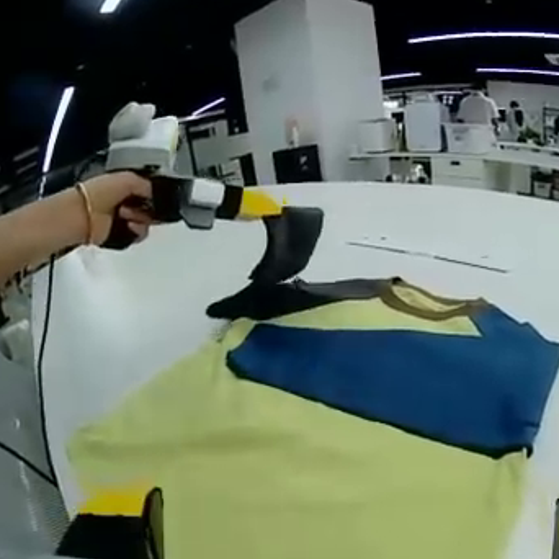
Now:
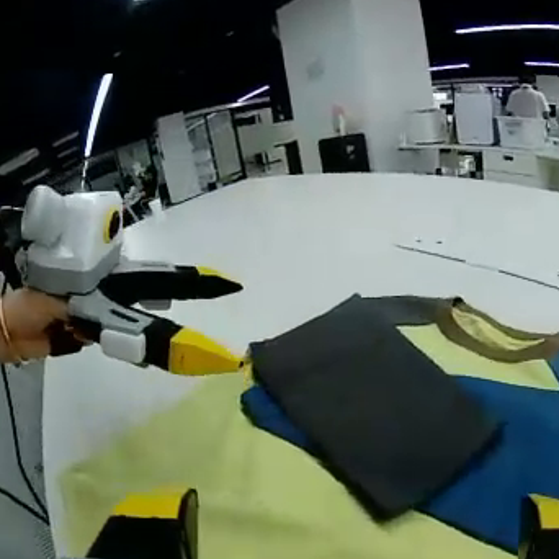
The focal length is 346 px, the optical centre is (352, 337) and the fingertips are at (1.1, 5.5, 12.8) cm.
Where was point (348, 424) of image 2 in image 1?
[314, 369]
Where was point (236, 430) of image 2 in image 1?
[222, 380]
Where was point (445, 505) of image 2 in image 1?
[393, 415]
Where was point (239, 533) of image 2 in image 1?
[231, 453]
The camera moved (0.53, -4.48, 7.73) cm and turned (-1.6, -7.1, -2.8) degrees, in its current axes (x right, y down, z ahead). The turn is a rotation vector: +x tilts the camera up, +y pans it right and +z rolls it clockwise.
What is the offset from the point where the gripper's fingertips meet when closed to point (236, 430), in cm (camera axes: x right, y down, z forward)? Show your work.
Match in image 1: (222, 380)
Lens distortion: small
Without the rotation = (222, 380) rotated by (1.6, 7.1, 2.8) degrees = (268, 364)
Parallax in y = 364 - 430 = -66 px
Pixels from centre = 364 - 337 = 27 px
Depth = (focal length · move down - pixels from centre · move ahead) / parallax = (346 · (-4.48) - 27 · 7.73) / (-66) = (-1550.08 - 208.71) / (-66) = -1758.79 / (-66) = 26.6 cm
Right of the camera ≈ -9.6 cm
Down from the camera ≈ 7.7 cm
Offset = (right, down, depth) - fingertips = (-9.6, 7.7, 26.6) - (1.1, 5.5, 12.8) = (-10.7, 2.2, 13.8) cm
If I closed now, would that point be between the fingertips? no
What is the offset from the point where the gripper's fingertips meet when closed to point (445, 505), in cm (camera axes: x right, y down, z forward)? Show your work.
Match in image 1: (393, 415)
Lens distortion: too large to triangulate
Depth ≈ 18.4 cm
Right of the camera ≈ 5.6 cm
Down from the camera ≈ 10.1 cm
Offset = (right, down, depth) - fingertips = (5.6, 10.1, 18.4) - (1.1, 5.5, 12.8) = (4.5, 4.6, 5.6) cm
If I closed now, would that point be between the fingertips? no
